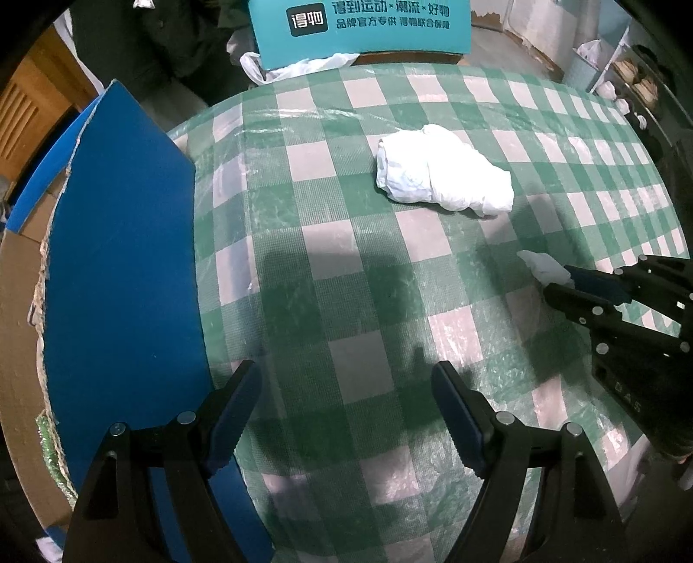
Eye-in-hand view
point x=211, y=331 camera depth	14.8 centimeters
point x=211, y=331 ↔ point x=349, y=366 distance	8.7 centimeters
depth separation point x=135, y=266 to point x=349, y=366	4.2 centimeters
viewer distance to point x=370, y=159	17.2 centimeters
camera distance point x=430, y=214 minus point x=154, y=422	8.5 centimeters
